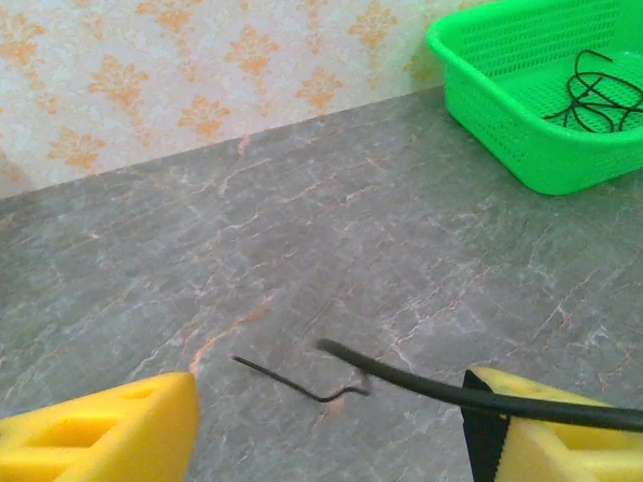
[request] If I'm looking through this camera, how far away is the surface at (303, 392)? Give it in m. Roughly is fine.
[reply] 0.31 metres
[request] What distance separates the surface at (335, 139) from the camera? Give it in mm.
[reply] 504 millimetres
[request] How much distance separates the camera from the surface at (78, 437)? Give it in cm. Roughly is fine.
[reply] 7 centimetres
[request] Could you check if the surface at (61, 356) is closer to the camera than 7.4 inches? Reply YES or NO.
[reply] NO
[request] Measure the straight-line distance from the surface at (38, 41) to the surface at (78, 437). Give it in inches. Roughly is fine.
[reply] 17 inches
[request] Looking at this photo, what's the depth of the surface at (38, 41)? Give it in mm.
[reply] 382 millimetres
